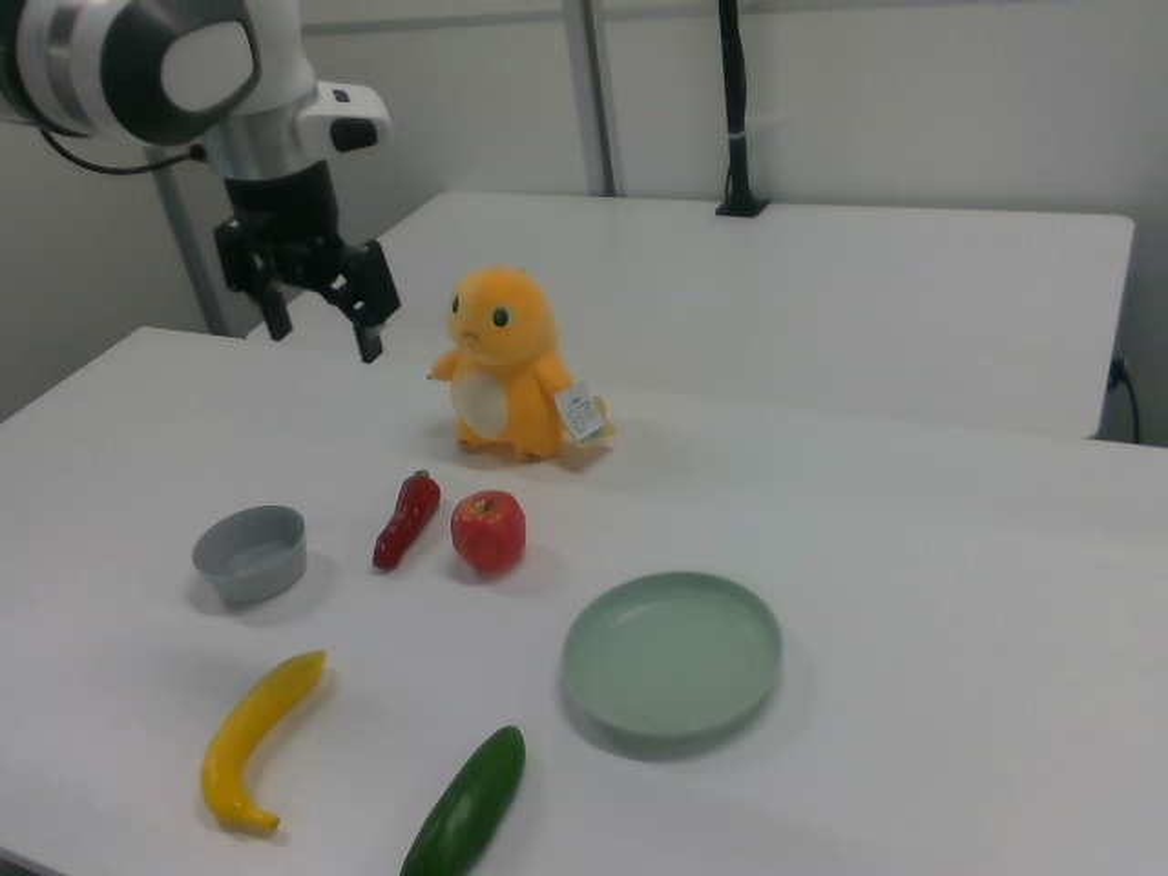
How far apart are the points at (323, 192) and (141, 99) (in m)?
0.179
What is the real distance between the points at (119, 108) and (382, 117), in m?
0.192
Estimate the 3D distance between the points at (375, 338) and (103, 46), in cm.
30.3
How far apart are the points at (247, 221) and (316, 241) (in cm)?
5.1
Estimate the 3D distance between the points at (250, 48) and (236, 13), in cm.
2.2
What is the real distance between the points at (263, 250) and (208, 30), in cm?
22.2
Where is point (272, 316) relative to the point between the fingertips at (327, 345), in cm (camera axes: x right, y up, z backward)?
-4.4, 2.4, 0.3
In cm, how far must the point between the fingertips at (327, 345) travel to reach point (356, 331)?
5.7
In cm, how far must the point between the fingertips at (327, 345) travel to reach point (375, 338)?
6.0
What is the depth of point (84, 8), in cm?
64.3
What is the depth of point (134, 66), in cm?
63.7
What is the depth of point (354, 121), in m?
0.778
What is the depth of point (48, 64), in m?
0.652
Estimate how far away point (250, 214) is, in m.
0.799
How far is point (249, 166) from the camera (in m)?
0.765
